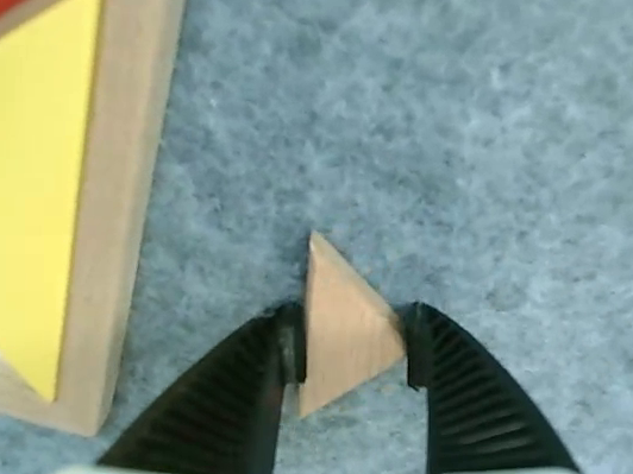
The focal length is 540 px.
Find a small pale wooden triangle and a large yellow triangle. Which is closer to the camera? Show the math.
Small pale wooden triangle: at (355, 341), depth ~ 11.2 cm
Large yellow triangle: at (30, 80), depth ~ 9.0 cm
Compare the depths: 9.0 < 11.2
Closer: large yellow triangle
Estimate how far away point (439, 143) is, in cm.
10.1
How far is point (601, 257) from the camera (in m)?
0.111
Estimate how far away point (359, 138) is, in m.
0.101
